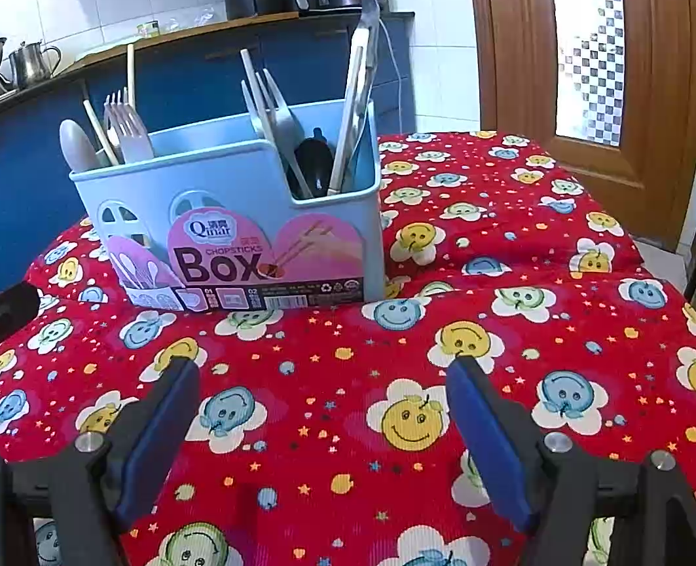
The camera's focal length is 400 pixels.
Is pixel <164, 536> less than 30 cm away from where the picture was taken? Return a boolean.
True
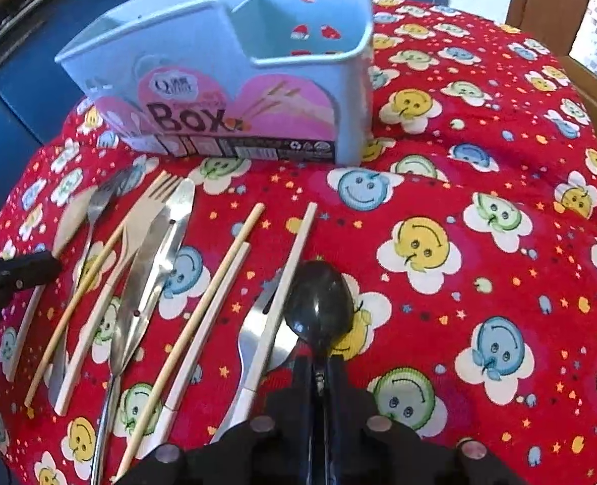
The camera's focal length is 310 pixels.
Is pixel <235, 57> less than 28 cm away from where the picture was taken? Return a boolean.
True
